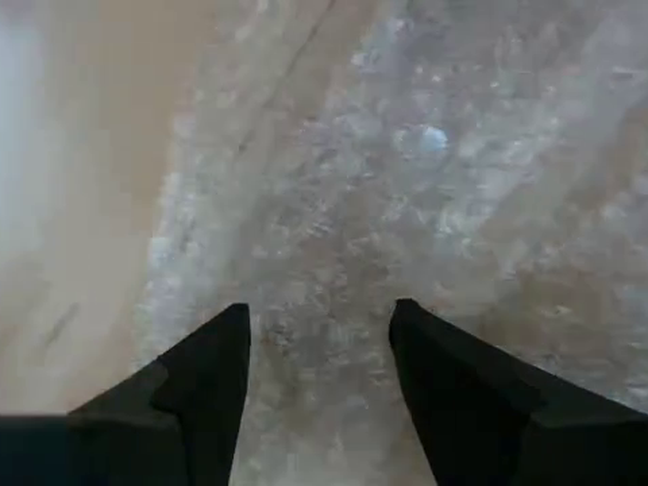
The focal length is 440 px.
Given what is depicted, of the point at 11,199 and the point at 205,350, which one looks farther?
the point at 11,199

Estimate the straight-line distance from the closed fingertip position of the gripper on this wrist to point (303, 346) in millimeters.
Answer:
14

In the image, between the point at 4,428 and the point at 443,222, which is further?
the point at 443,222

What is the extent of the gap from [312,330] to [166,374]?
0.189 ft

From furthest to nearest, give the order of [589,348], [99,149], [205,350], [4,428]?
1. [99,149]
2. [589,348]
3. [205,350]
4. [4,428]

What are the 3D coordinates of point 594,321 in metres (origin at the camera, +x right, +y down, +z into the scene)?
(0.059, 0.017, 0.101)

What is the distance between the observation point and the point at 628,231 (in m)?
0.10

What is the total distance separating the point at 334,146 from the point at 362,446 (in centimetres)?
7.9

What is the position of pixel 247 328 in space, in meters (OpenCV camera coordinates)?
(-0.018, 0.020, 0.099)

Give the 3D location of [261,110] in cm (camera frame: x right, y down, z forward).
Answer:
(-1.8, -3.8, 12.5)

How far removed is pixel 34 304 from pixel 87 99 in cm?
7.2

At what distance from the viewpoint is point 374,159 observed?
0.12 m

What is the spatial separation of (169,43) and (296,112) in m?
0.05

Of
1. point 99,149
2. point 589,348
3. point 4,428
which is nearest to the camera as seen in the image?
point 4,428

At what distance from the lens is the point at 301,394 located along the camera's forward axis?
0.388 feet

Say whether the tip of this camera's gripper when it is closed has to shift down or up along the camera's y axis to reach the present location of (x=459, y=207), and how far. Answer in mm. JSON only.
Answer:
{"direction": "up", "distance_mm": 29}

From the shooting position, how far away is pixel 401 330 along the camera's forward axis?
0.10 m

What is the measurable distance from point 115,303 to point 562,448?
122mm

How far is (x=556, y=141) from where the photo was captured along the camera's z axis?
0.11 m

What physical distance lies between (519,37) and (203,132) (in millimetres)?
87

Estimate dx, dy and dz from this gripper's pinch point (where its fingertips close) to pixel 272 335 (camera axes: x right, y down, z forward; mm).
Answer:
(-15, 5, 11)

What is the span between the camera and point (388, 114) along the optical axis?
0.12 m

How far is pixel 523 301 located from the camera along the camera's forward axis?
0.10m

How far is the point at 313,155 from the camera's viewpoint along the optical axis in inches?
4.72

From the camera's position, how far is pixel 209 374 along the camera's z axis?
0.07 m

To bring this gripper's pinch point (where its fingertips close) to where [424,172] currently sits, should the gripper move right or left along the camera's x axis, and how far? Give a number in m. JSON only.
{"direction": "right", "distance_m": 0.025}
